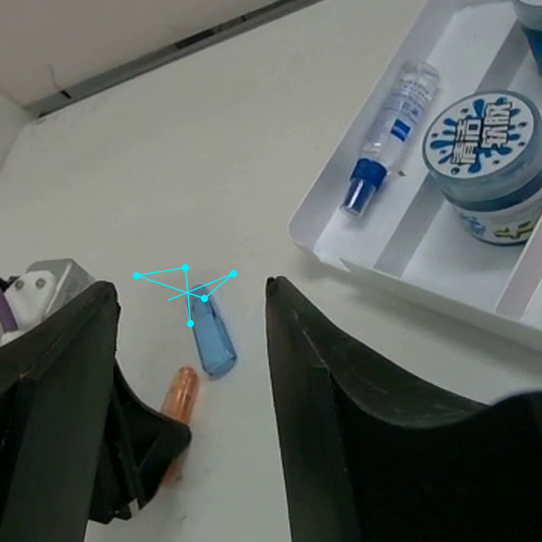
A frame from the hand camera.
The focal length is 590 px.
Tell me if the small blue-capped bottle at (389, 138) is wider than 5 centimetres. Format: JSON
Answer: {"answer": false}
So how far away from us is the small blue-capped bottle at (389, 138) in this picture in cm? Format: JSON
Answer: {"answer_cm": 42.4}
